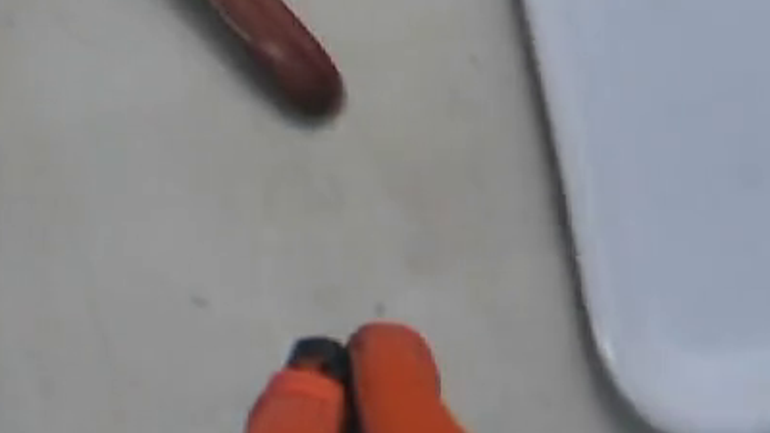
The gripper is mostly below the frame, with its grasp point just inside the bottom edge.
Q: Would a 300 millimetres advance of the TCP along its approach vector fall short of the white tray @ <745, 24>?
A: No.
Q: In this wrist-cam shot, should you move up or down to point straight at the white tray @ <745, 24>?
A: Direction: up.
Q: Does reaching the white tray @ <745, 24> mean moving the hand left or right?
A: Should be right.
